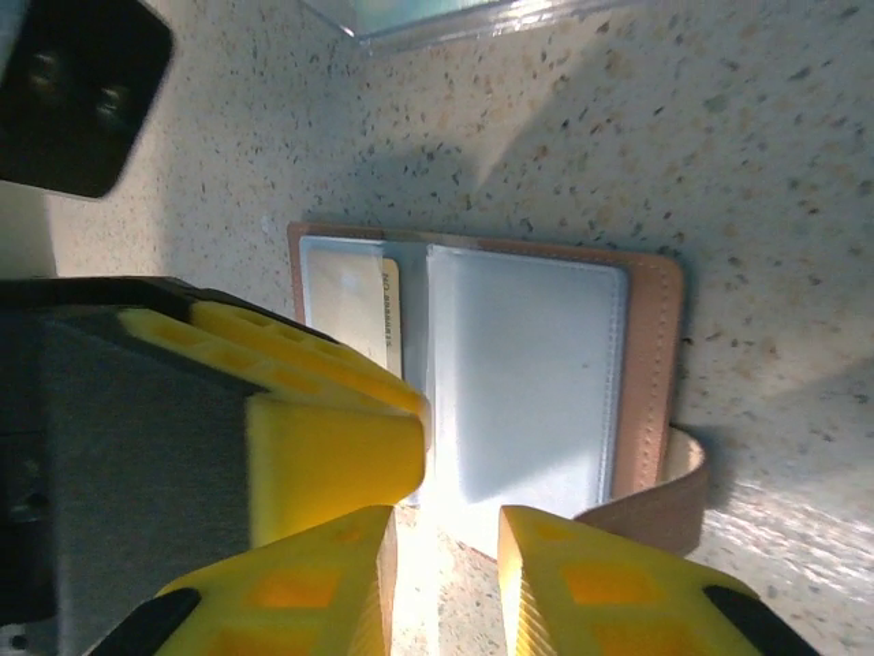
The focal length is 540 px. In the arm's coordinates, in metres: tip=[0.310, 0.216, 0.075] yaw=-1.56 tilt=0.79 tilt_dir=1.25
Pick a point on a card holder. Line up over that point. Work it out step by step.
Card holder: pixel (533, 368)
Spot straight below the gripper: (601, 435)
Offset right in the image ~ -0.021 m
Offset up in the image ~ 0.013 m
Image right, in the arm's axes = (cos(yaw), sin(yaw)) = (cos(-1.56), sin(-1.56)) = (0.011, -1.000)
Image up, in the arm's axes = (-sin(yaw), cos(yaw)) = (1.000, 0.011)
Move = offset right * image right + offset up * image up = -0.021 * (0.011, -1.000) + 0.013 * (1.000, 0.011) = (0.013, 0.021) m
Target = tip + move = (0.310, 0.216) + (0.013, 0.021) = (0.323, 0.237) m
Length of the move = sqrt(0.013**2 + 0.021**2) = 0.025 m
Lined up before moving (within 0.02 m)? 0.025 >= 0.02, so no
